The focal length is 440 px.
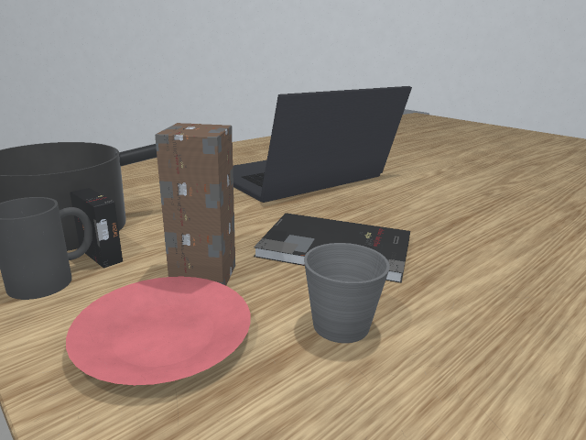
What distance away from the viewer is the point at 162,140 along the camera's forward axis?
0.468 m

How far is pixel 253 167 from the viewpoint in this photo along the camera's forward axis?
39.57 inches

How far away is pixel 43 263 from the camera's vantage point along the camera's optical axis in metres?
0.502

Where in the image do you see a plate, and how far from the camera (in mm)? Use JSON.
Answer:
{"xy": [157, 330], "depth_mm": 457}

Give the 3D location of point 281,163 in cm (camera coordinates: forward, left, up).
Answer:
(79.5, 2.1, 10.2)

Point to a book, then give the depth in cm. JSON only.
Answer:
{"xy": [322, 231], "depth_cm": 67.5}

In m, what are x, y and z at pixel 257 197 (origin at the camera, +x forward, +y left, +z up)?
(0.833, 0.067, 0.043)

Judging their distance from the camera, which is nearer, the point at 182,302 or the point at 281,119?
the point at 182,302

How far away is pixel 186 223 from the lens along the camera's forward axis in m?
0.503

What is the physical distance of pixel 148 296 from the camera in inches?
19.81

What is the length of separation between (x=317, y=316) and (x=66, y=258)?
31.9 centimetres

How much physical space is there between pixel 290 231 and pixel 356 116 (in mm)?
302

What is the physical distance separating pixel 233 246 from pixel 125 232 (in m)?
0.218

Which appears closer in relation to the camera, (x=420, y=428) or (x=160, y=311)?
(x=420, y=428)

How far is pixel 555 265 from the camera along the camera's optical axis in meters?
0.626

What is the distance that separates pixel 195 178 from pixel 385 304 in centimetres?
26.4

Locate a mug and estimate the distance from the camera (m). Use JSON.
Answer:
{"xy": [34, 246], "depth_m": 0.490}

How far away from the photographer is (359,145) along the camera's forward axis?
89.6 cm

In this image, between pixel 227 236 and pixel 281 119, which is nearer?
pixel 227 236

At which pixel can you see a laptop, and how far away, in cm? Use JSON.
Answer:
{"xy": [324, 141], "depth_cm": 82.9}

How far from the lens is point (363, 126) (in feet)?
2.860
